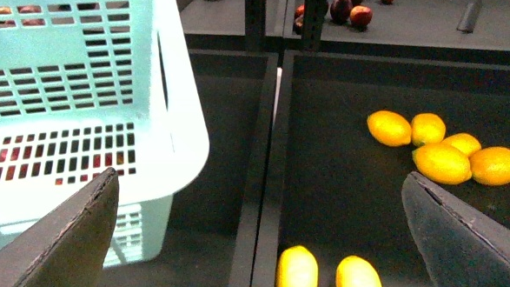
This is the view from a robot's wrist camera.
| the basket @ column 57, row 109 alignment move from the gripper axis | left 24 centimeters, down 17 centimeters |
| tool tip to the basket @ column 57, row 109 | 43 centimeters |
